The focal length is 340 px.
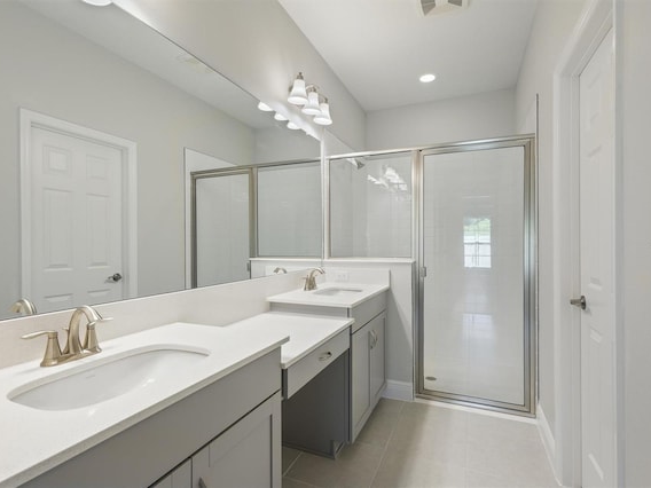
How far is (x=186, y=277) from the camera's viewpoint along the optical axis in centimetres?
147

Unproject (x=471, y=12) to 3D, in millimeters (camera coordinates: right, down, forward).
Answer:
(979, -1556, 2279)

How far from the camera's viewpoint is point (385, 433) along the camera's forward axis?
209 cm

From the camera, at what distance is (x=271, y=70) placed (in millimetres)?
2120

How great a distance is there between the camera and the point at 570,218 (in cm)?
162

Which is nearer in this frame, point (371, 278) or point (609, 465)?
point (609, 465)

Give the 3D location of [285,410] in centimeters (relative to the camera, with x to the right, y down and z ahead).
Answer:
(-23, 97, 197)

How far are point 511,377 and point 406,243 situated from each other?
1232 mm

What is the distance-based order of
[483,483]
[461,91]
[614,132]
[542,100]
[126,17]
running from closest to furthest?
1. [614,132]
2. [126,17]
3. [483,483]
4. [542,100]
5. [461,91]

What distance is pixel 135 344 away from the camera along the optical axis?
3.56 feet

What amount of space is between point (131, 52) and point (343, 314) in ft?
4.94

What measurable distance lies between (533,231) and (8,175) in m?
2.67

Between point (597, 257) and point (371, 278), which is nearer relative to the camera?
point (597, 257)

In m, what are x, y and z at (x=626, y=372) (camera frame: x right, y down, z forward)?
(0.83, 0.36, 0.94)

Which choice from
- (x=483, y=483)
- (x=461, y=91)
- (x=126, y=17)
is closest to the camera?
(x=126, y=17)

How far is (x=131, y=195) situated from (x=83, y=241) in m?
0.23

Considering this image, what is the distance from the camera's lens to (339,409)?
1.82 metres

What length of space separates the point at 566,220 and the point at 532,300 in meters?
0.93

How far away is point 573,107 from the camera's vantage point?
160cm

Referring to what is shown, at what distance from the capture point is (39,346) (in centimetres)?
97

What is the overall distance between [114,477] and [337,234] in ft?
7.96

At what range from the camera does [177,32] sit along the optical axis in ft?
4.68

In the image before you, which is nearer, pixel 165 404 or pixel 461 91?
pixel 165 404
